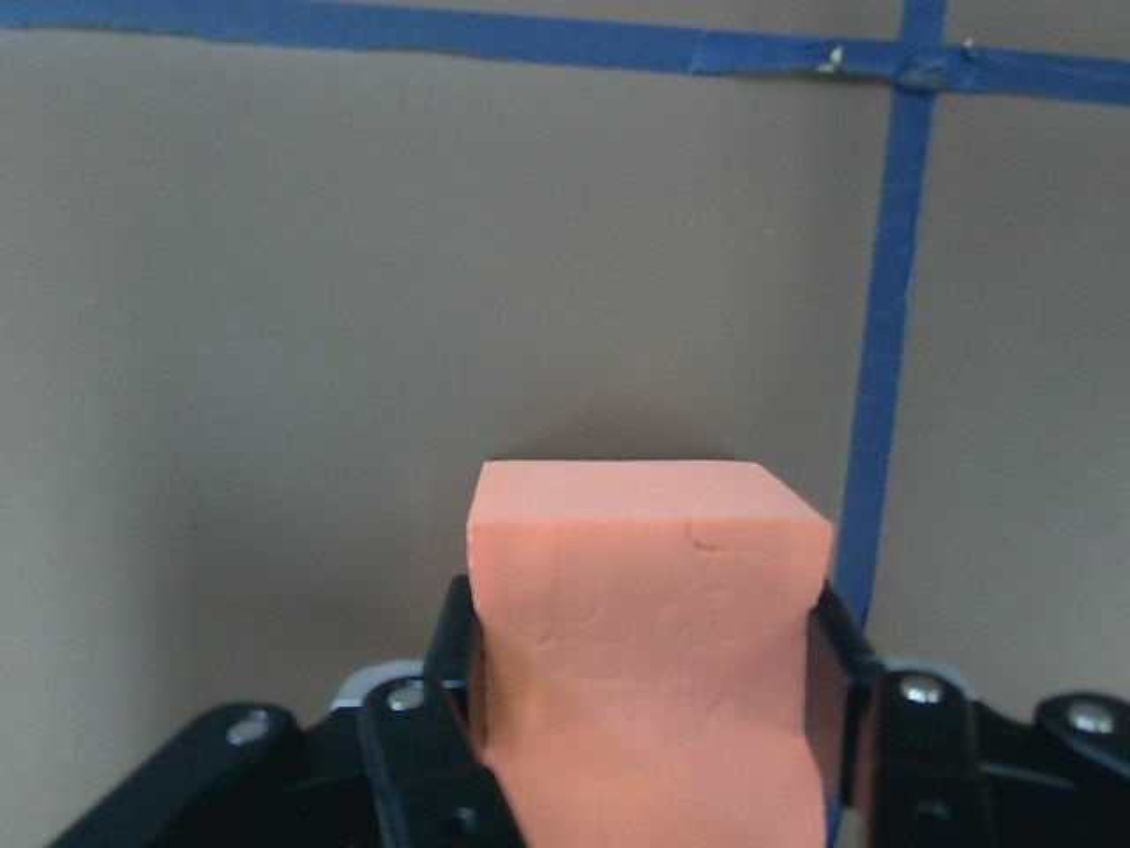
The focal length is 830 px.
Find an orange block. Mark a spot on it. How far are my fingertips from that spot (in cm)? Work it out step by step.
Where the fingertips would meet: pixel (638, 622), depth ≈ 15.9 cm
Orange block: pixel (645, 590), depth ≈ 13.3 cm
Forward = object depth - fingertip depth = 13.3 - 15.9 = -2.6 cm
Right of the fingertips ≈ -0.1 cm
Down from the fingertips ≈ -1.1 cm
Total distance = √(forward² + right² + down²) = √((-2.6)² + (-0.1)² + (-1.1)²) = 2.8 cm
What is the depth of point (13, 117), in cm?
17.6
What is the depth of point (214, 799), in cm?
9.2
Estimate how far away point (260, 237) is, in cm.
18.1
